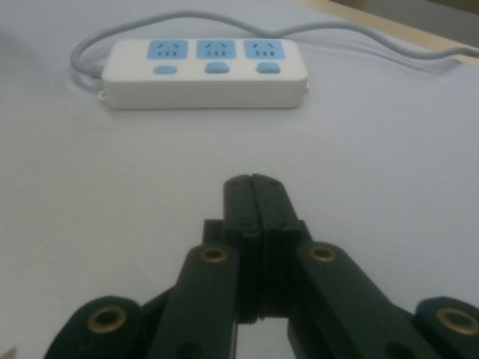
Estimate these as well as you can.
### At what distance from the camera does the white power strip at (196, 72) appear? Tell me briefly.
Looking through the camera, the white power strip at (196, 72) is about 0.262 metres away.

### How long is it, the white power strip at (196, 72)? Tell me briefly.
Tip to tip, the white power strip at (196, 72) measures about 0.164 metres.

